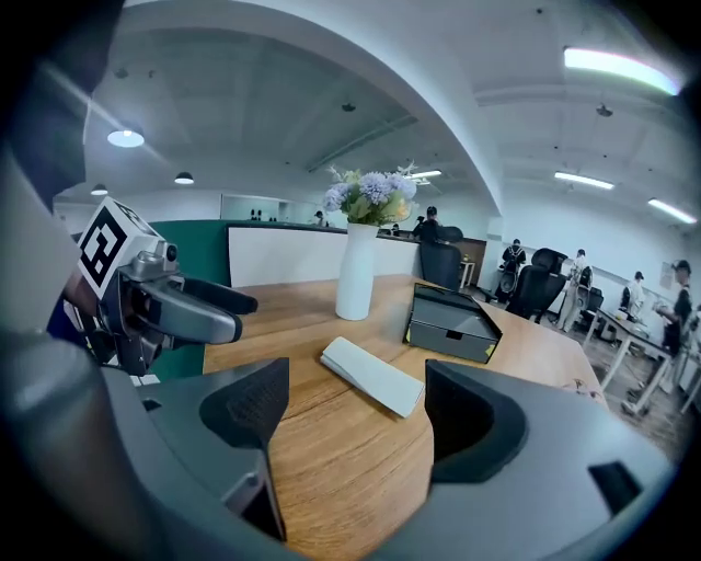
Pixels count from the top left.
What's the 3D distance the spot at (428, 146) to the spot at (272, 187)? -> ~4.72 m
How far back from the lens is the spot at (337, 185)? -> ~0.30 m
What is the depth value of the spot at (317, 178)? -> ~5.48 m
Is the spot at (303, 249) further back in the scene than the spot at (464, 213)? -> no
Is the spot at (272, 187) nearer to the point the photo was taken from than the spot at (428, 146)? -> no
